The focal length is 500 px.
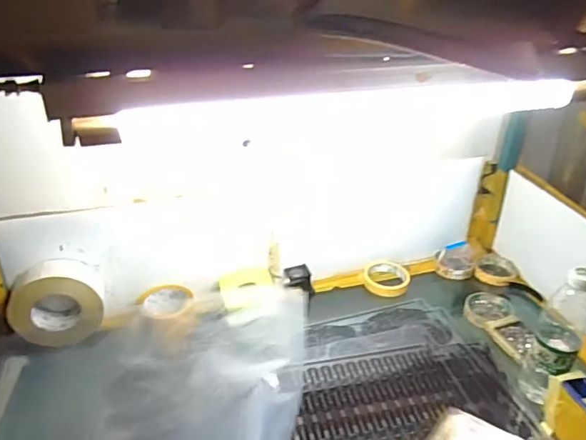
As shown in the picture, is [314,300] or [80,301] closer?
[80,301]

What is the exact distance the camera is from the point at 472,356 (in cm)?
87.6

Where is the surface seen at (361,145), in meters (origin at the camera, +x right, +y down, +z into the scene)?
(0.163, -0.178, 1.205)

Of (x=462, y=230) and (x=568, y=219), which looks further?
(x=462, y=230)

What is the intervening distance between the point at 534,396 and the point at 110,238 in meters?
0.75

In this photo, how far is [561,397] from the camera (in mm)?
719

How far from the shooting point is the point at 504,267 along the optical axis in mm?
1118

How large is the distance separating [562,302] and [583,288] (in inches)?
1.59

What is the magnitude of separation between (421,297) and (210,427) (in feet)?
1.77

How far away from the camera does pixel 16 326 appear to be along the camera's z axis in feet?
2.70

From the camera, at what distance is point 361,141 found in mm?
1208

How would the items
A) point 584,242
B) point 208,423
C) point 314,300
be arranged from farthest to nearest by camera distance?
point 314,300, point 584,242, point 208,423

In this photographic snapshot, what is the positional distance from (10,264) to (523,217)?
0.98 metres

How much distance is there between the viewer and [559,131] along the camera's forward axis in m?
1.15

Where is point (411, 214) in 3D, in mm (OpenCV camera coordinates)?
(259, -12, 1108)

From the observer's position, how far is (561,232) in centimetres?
95.1

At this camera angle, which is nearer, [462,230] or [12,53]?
[12,53]

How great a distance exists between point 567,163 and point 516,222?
211 millimetres

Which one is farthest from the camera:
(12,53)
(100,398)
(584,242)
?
(584,242)

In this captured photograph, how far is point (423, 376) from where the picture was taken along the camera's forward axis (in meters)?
0.83

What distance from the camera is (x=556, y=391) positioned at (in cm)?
73.1

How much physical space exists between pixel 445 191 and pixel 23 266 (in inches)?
33.02

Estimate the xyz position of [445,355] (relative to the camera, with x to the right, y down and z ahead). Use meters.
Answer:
(0.264, 0.234, 0.875)
